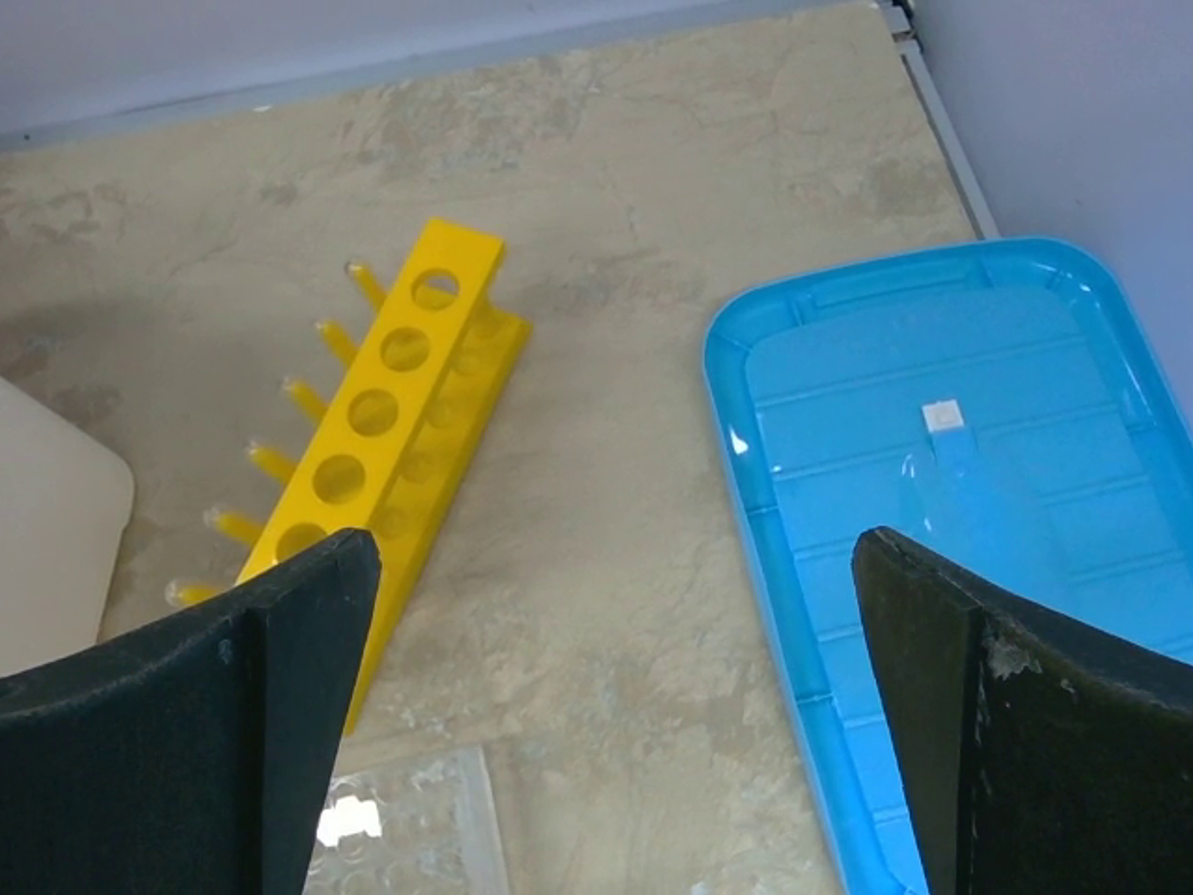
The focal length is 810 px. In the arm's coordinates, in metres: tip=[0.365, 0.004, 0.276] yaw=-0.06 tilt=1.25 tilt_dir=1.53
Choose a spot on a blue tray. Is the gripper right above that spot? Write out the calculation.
Blue tray: pixel (1011, 357)
Going straight down, the gripper lands at: (641, 678)
Offset right in the image: about 0.204 m
Offset up in the image: about 0.169 m
Image right, in the arm's axes = (cos(yaw), sin(yaw)) = (cos(-0.06), sin(-0.06)) = (0.998, -0.060)
Image up, in the arm's axes = (-sin(yaw), cos(yaw)) = (0.060, 0.998)
Move = offset right * image right + offset up * image up = 0.204 * (0.998, -0.060) + 0.169 * (0.060, 0.998) = (0.214, 0.156) m
Target = tip + move = (0.365, 0.004) + (0.214, 0.156) = (0.579, 0.160) m
Length of the move = sqrt(0.214^2 + 0.156^2) = 0.265 m
Lined up (within 0.02 m)? 0.265 >= 0.02, so no
